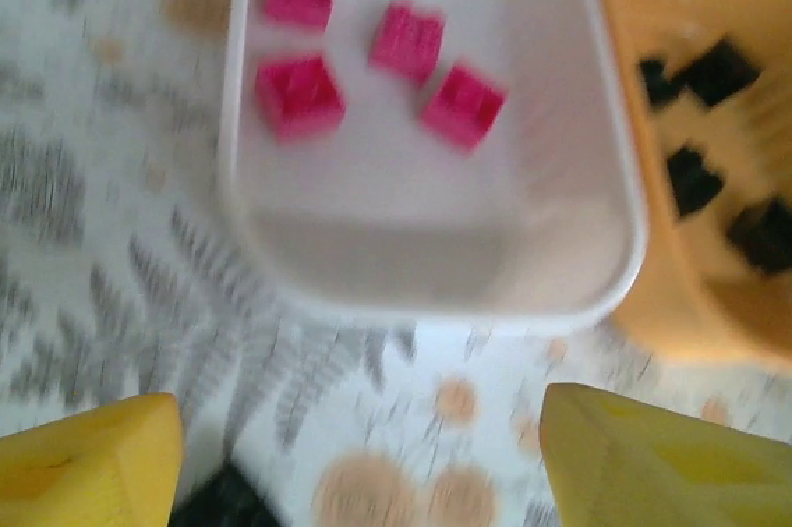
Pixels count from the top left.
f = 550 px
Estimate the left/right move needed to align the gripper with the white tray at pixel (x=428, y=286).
33 mm to the right
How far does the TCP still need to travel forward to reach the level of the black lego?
46 mm
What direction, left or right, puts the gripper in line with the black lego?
left
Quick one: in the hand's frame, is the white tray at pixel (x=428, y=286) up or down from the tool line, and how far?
64 mm down
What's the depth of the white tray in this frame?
246 mm
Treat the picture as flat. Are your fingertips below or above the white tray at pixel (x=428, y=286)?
below
